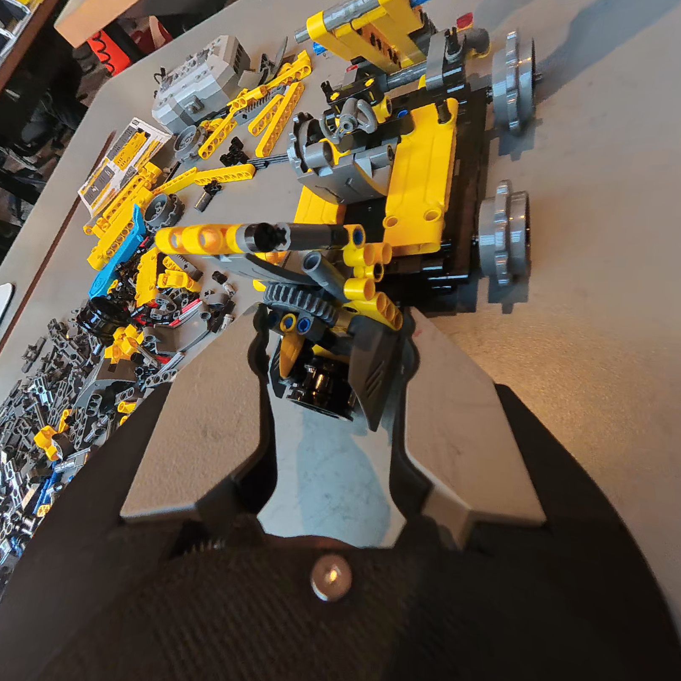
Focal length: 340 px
* **dist the surface at [640, 117] to the surface at [221, 457]:** 20.8 cm
* **the surface at [221, 457] vs the surface at [501, 253] closest:** the surface at [221, 457]
* **proximity winner the surface at [7, 310] vs the surface at [306, 89]:** the surface at [306, 89]
* **distance camera to the surface at [130, 487]:** 6.5 cm
* **line length the surface at [306, 89] to the surface at [7, 310]:** 45.5 cm
